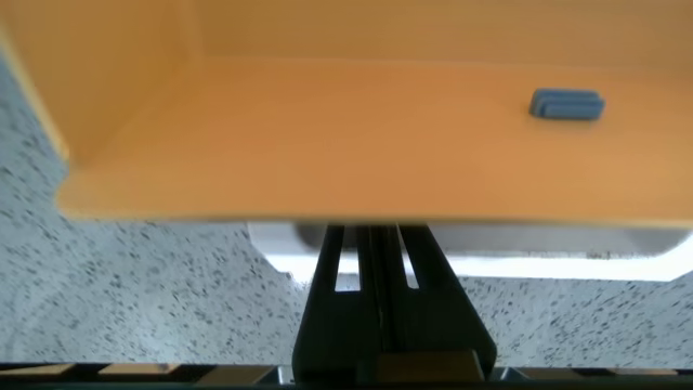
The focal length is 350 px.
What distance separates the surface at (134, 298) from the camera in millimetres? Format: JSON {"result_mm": 175}
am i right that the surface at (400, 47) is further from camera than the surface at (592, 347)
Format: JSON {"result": false}
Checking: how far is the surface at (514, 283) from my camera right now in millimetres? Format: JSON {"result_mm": 168}
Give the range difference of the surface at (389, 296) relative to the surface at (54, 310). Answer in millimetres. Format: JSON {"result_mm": -96}
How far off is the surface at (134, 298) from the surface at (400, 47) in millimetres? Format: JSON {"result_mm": 170}
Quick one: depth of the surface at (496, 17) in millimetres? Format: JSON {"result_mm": 97}
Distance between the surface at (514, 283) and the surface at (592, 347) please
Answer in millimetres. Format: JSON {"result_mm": 88}
